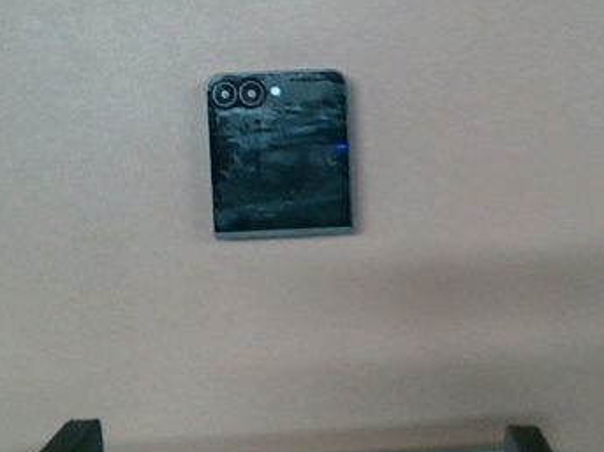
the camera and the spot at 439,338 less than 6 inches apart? no
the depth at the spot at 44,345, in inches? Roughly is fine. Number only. 15
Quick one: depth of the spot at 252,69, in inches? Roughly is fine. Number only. 14
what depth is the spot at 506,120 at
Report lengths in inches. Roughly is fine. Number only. 14
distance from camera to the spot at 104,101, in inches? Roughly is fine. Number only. 14
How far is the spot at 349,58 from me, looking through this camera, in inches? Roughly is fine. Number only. 14
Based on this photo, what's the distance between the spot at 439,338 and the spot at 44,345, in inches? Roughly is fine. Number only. 8
